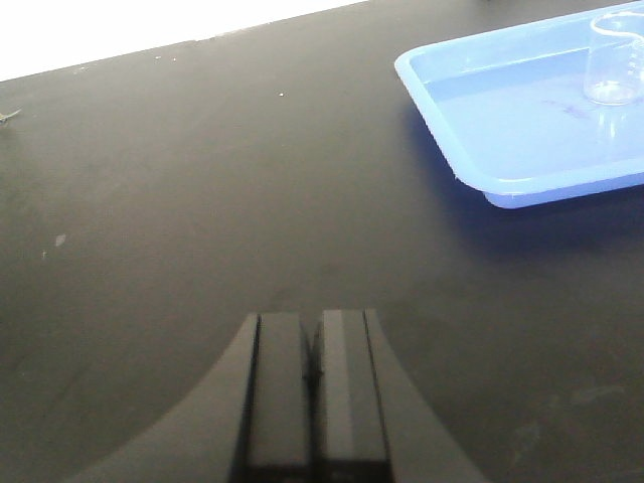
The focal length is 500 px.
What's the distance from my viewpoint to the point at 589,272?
26.8 centimeters
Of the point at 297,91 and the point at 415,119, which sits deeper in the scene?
The point at 297,91
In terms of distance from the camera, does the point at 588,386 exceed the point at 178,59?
No
